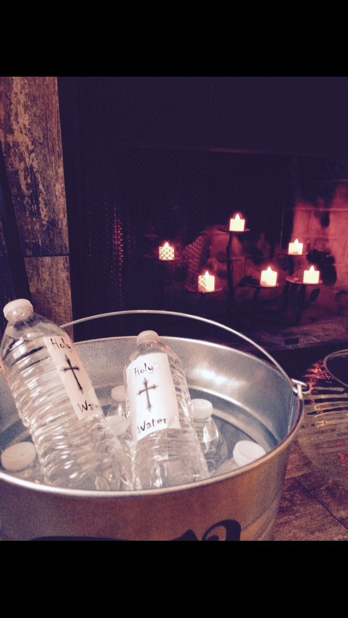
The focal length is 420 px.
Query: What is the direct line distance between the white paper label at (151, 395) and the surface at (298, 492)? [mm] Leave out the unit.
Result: 271
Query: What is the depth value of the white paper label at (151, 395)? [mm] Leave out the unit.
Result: 431
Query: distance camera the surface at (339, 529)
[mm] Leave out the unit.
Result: 503
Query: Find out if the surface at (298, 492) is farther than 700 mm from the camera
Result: No
